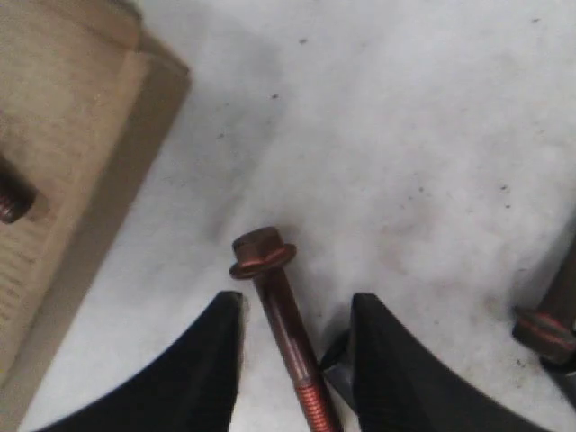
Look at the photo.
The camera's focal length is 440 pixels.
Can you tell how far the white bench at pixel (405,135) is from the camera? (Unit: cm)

That's 13.2 cm.

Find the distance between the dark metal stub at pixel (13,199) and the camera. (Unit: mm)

Close to 133 mm.

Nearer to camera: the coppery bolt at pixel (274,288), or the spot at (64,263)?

That would be the spot at (64,263).

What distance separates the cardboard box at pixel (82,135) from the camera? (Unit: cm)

Roughly 13.4 cm from the viewpoint.

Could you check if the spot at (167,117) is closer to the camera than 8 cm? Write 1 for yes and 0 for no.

0

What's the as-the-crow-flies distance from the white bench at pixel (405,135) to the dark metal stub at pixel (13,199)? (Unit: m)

About 0.117 m.

